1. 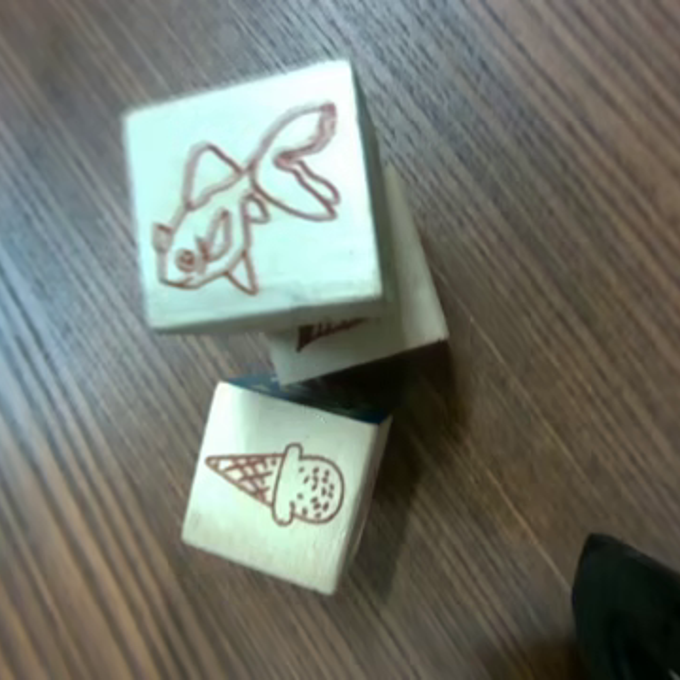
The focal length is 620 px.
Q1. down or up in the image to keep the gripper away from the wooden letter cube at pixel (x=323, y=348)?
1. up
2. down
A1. 2

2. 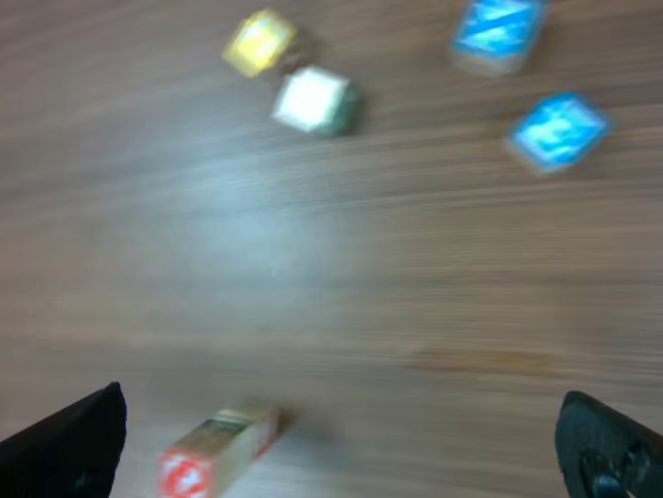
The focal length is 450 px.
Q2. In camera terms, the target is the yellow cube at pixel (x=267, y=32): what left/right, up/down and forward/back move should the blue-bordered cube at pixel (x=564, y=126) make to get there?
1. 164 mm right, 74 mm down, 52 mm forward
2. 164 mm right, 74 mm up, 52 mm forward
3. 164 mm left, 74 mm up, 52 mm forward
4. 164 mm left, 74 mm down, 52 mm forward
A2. 3

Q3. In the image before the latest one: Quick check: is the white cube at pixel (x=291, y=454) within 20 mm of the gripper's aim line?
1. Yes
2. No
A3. 1

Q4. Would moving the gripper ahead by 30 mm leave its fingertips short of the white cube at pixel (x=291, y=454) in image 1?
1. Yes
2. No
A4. 2

